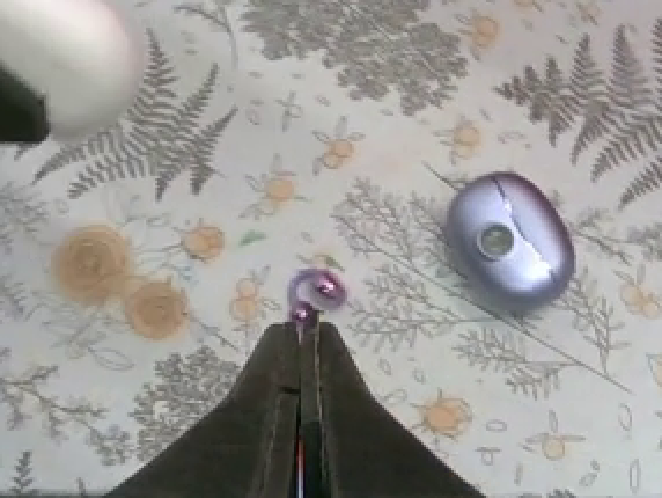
**Would you say point <114, 411> lies more than 330 millimetres from where the camera is?**
Yes.

**Give the depth of point <103, 471> relative to the camera. [millimeters] Tell me briefly.**
Maybe 411 millimetres.

**Which is nearer to the camera, would you say: point <619, 441> or point <223, 45>? Tell me briefly.**
Point <619, 441>.

**In this picture, how far from the camera is point <621, 38> in millimeters? Tell me briefly.**
445 millimetres, roughly.

**For the log: distance between point <621, 38> and point <422, 350> in millimeters? Tell me briefly.**
Around 183 millimetres, point to point.

